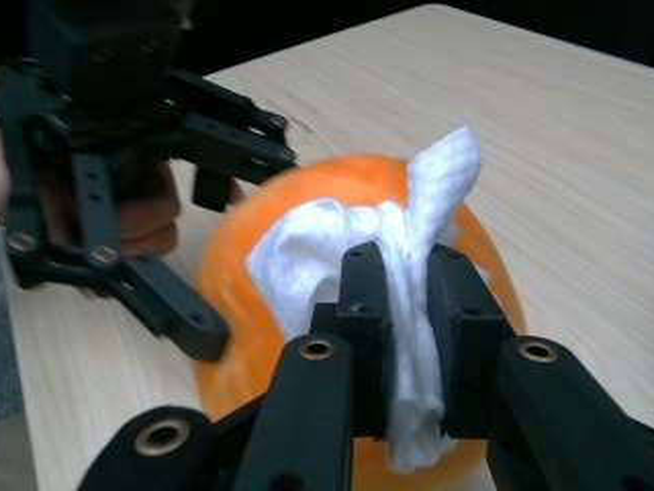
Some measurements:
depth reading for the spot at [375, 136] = 40.1 cm.
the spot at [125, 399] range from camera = 24.1 cm.
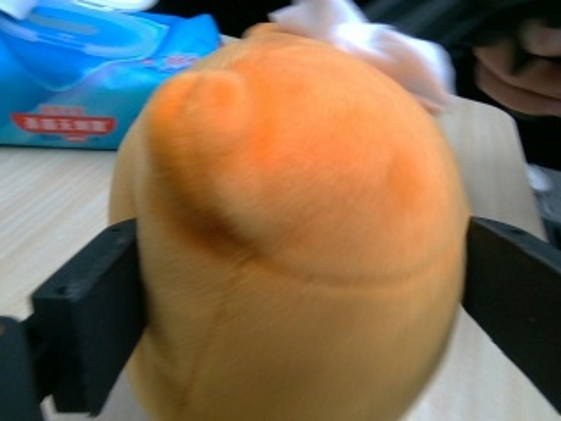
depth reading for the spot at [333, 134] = 7.0 cm.
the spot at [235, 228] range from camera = 6.6 cm.
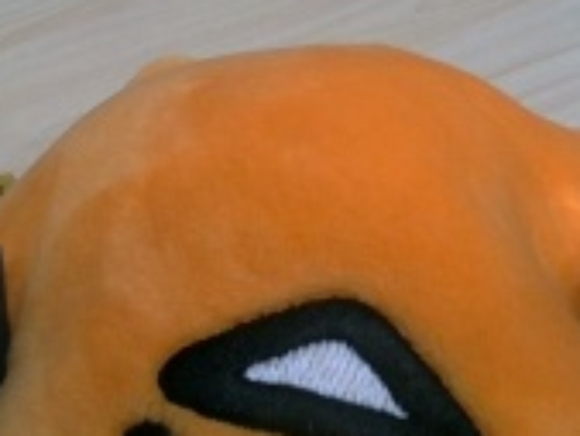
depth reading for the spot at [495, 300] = 7.5 cm.
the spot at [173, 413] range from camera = 6.9 cm.
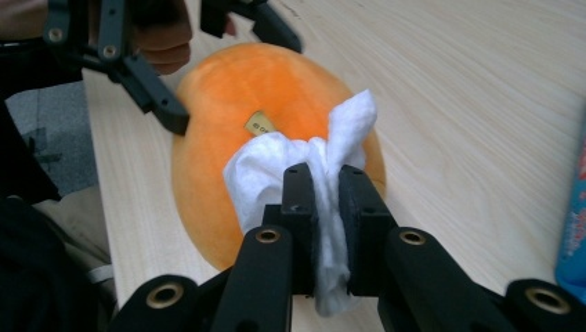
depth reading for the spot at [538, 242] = 19.2 cm.
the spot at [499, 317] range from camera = 4.6 cm.
